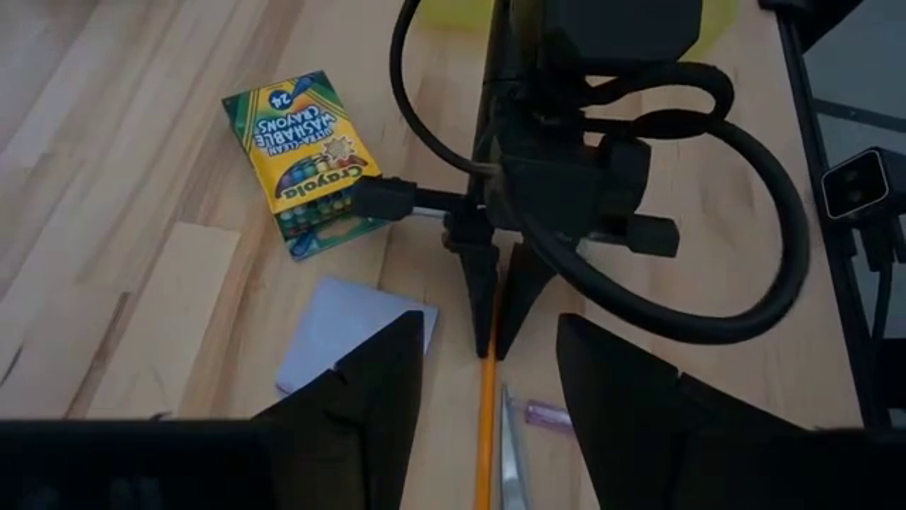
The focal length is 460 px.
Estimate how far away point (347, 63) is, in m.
0.367
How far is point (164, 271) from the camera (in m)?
0.281
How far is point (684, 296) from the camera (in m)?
0.327
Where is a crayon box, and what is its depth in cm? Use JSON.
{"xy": [309, 156], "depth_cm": 29.9}
